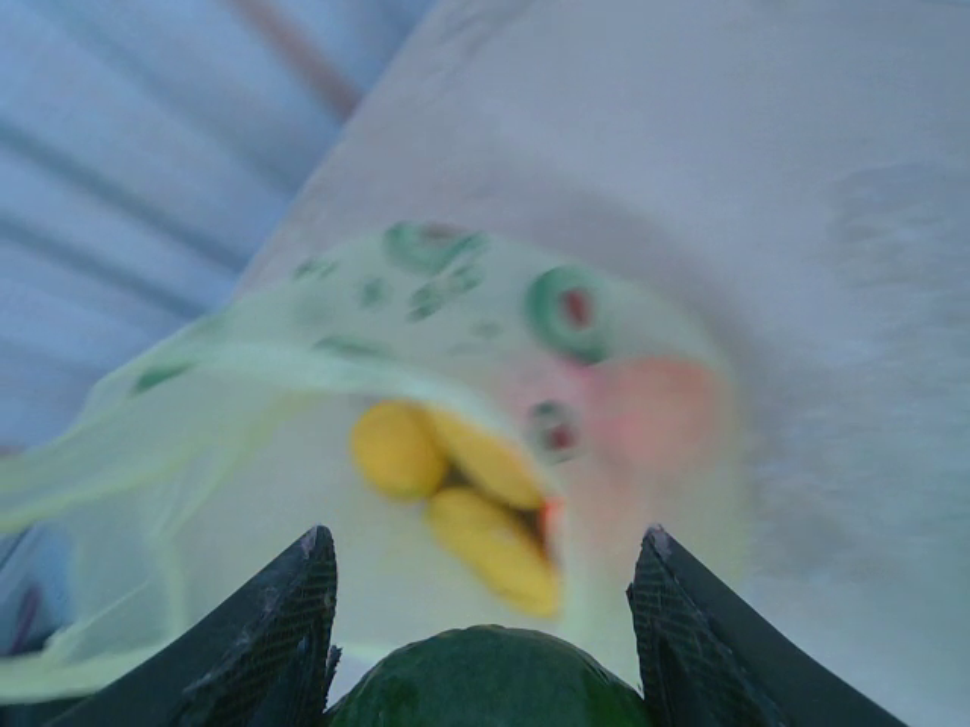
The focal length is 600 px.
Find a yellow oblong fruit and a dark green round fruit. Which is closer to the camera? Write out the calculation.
Yellow oblong fruit: pixel (496, 468), depth ≈ 37.9 cm
Dark green round fruit: pixel (479, 674), depth ≈ 7.2 cm
Depths: 7.2 < 37.9
Answer: dark green round fruit
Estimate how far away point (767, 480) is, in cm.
35.3
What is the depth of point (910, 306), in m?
0.348
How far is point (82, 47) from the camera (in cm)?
49.7
